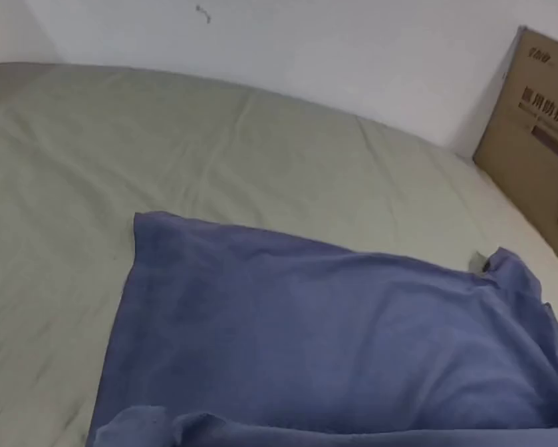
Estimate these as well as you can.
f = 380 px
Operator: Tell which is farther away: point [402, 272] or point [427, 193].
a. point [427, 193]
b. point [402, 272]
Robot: a.
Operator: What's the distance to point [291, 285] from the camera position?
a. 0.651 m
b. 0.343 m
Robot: b.
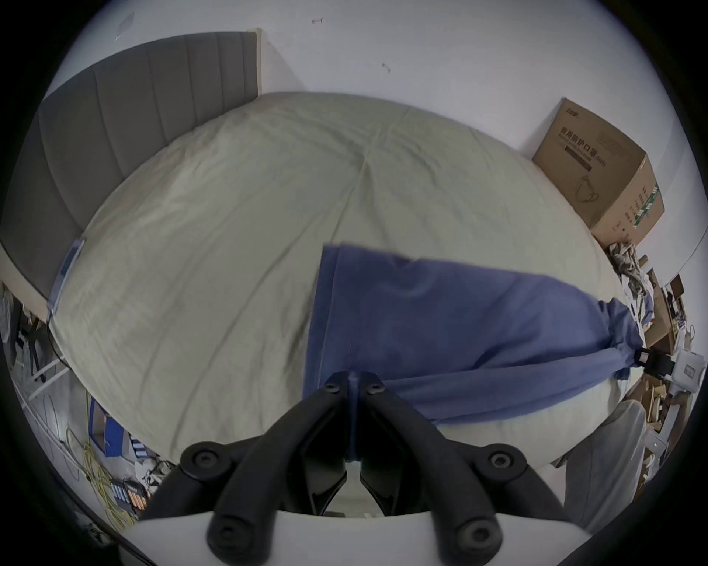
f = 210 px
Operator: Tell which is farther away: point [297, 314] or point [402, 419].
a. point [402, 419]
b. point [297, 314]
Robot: b.
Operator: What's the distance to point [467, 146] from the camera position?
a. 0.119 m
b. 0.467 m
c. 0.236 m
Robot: b.
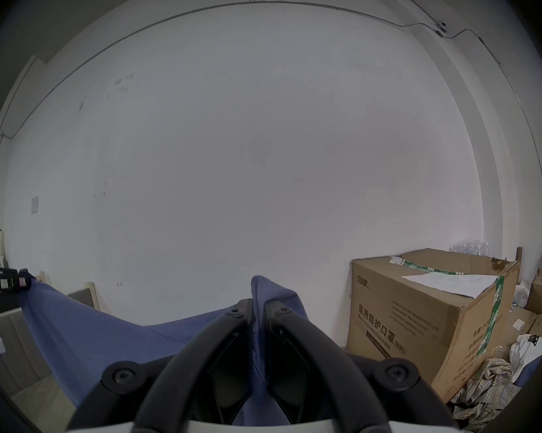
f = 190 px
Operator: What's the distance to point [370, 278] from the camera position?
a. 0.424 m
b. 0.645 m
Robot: b.
